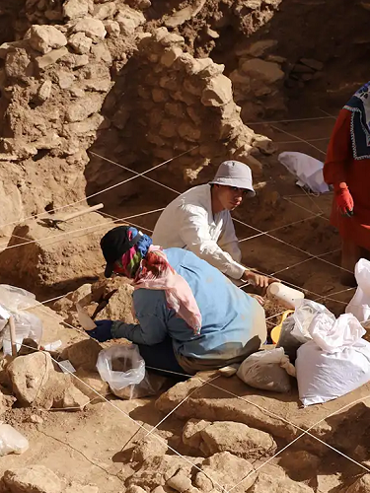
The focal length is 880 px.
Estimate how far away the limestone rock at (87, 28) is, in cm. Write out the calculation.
Endpoints: (75, 22), (106, 33)
True size ≈ 28.8 cm
Apparent size = √((106 − 75)² + (33 − 22)²) = 33 px
Distance from the camera = focal length × true size ÷ apparent size = 880 × 28.8 ÷ 33 = 768.0 cm
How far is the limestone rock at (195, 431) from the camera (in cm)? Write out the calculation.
Endpoints: (202, 419), (188, 447)
True size ≈ 16.5 cm
Apparent size = √((202 − 188)² + (447 − 419)²) = 31 px
Distance from the camera = focal length × true size ÷ apparent size = 880 × 16.5 ÷ 31 = 468.4 cm
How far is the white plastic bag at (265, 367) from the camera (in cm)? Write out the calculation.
Endpoints: (236, 371), (295, 371)
True size ≈ 33.7 cm
Apparent size = 295 − 236 = 59 px
Distance from the camera = focal length × true size ÷ apparent size = 880 × 33.7 ÷ 59 = 502.6 cm
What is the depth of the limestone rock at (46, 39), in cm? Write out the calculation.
Endpoints: (24, 39), (66, 39)
True size ≈ 35.3 cm
Apparent size = 66 − 24 = 42 px
Distance from the camera = focal length × true size ÷ apparent size = 880 × 35.3 ÷ 42 = 739.6 cm
